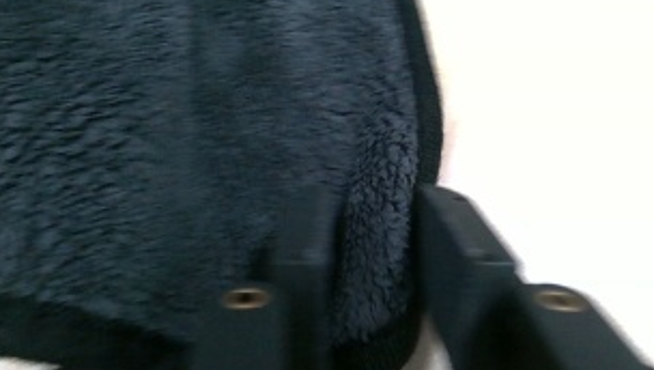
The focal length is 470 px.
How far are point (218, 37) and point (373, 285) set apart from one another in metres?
0.081

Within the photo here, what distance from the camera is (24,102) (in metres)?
0.109

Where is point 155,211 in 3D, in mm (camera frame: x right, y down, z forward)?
(-37, 6, 102)

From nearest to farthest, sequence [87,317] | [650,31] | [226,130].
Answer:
[87,317]
[226,130]
[650,31]

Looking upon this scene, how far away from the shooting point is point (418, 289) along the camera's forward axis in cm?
9.3

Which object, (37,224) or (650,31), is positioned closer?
(37,224)

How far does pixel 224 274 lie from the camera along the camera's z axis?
9.7 cm

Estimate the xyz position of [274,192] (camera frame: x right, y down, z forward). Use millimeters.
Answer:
(-12, 2, 105)

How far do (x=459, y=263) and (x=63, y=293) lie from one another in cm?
7.9

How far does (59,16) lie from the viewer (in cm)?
12.2

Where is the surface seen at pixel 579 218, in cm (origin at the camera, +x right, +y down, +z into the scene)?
(6.4, 0.8, 11.7)

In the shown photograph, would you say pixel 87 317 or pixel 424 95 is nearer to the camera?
pixel 87 317

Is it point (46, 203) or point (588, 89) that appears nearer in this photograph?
point (46, 203)

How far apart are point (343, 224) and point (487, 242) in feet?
0.108

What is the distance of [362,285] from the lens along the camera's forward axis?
3.72 inches

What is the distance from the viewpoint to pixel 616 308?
108 millimetres

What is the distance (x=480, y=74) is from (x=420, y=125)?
3.8 cm

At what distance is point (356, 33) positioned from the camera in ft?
0.432

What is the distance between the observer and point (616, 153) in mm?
124

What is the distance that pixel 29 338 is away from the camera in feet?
0.303

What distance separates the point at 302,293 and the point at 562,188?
3.23 inches

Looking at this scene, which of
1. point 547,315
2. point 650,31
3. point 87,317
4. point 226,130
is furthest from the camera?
point 650,31

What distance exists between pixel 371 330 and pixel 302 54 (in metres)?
0.076
